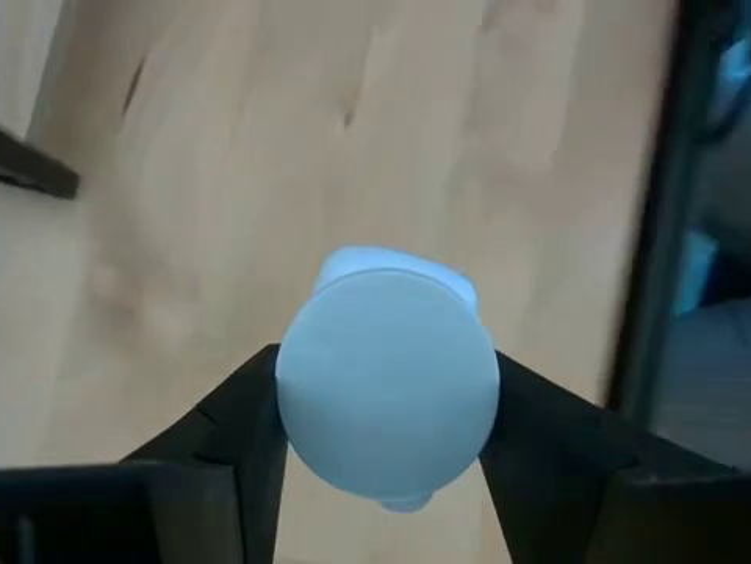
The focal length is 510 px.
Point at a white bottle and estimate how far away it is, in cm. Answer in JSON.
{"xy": [385, 361], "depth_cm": 8.8}
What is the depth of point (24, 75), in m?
0.154
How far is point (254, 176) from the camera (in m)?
0.212
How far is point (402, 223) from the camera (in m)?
0.222
